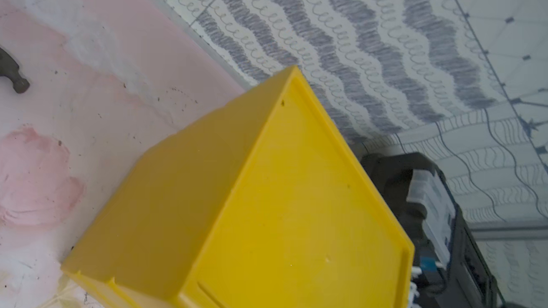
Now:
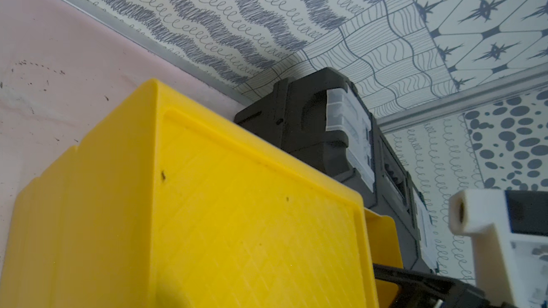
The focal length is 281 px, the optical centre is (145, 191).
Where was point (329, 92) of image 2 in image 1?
[416, 171]
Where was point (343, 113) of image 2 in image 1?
[426, 192]
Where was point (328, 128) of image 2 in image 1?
[409, 199]
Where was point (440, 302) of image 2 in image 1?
moved
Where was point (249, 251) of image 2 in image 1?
[337, 211]
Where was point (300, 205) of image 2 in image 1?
[374, 208]
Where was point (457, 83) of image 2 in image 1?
out of view
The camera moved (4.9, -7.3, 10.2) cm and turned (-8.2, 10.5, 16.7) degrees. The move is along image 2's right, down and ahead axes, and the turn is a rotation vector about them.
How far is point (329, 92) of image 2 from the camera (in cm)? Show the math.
Same point in image 1: (416, 171)
Lens distortion: small, but non-square pixels can throw off triangulation
Estimated depth ~ 38.2 cm
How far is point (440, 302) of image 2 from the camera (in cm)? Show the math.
Same point in image 1: it moved, so can't triangulate
Estimated depth ~ 20.7 cm
